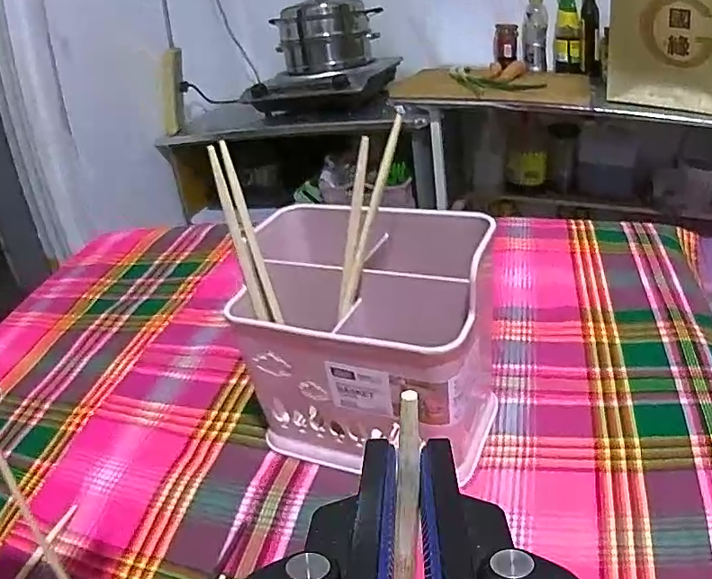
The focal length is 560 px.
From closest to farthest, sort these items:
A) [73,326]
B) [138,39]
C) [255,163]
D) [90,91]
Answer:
[73,326], [90,91], [138,39], [255,163]

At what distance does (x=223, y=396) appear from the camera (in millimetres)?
427

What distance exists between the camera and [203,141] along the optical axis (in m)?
1.35

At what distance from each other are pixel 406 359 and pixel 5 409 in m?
0.41

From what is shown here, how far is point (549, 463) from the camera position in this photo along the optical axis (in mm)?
319

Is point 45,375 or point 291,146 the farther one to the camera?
point 291,146

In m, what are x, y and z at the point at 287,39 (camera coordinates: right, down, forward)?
(-0.185, -0.644, 1.320)

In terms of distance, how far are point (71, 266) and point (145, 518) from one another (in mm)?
487

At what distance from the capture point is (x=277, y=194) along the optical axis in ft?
4.91

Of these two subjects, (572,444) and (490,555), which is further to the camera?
(572,444)

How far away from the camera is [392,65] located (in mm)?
1382

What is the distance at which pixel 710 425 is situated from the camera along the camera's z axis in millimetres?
310

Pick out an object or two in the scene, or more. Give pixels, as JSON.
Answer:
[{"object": "pink divided utensil basket", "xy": [368, 333]}]

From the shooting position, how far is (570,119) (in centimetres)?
135.0

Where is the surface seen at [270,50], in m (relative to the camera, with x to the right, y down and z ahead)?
(-0.286, -0.772, 1.667)

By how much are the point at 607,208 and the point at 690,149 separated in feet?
1.01

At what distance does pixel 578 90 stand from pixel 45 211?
1309mm

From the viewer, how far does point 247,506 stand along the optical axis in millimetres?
326
